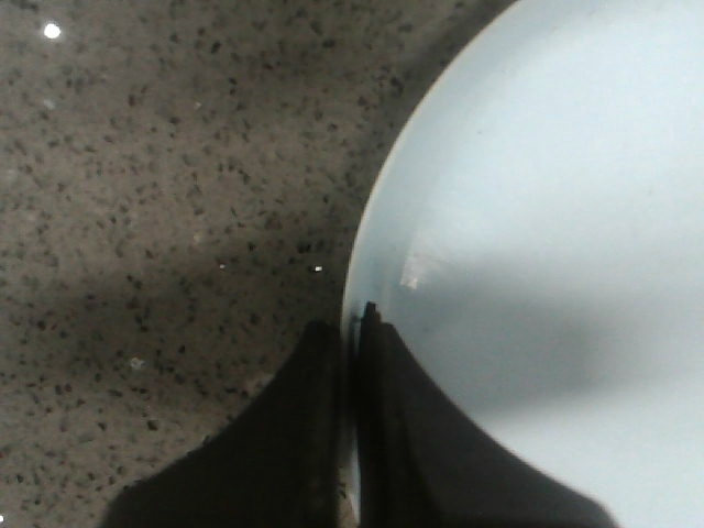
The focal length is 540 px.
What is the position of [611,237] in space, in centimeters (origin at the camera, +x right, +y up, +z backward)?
(6.4, 0.1, -13.4)

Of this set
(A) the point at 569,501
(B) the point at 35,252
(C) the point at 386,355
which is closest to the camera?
(A) the point at 569,501

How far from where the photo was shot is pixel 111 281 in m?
0.127

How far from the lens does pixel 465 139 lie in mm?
129

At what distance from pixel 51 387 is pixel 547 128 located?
0.435 ft

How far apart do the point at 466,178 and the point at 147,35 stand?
3.16 inches

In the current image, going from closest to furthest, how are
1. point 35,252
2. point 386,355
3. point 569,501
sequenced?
point 569,501, point 386,355, point 35,252

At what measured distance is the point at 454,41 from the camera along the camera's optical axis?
0.126 metres

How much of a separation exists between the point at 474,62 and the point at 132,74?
0.258 ft

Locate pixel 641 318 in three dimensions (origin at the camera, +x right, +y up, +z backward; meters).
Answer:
(0.073, -0.020, -0.137)

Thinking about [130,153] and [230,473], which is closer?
[230,473]

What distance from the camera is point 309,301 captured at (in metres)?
0.130

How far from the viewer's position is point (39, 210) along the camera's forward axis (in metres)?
0.125

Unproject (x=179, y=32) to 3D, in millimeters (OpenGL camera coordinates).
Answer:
(-39, 47, -123)

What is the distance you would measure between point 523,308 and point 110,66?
0.113 m

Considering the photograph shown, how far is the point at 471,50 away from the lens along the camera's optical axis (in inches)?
4.98

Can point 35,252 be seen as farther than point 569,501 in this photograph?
Yes

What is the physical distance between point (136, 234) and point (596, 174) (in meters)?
0.111

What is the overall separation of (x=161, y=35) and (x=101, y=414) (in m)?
0.089

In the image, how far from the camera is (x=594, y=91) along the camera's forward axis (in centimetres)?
12.9

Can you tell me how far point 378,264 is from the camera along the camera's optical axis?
0.131m

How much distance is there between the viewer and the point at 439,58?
126 millimetres

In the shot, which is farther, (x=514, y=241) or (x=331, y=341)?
(x=514, y=241)
